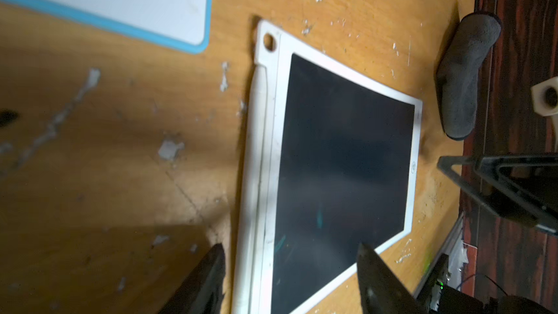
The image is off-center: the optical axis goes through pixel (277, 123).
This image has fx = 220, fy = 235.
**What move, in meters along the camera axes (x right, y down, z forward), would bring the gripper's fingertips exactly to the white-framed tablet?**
(0.038, -0.024, 0.066)

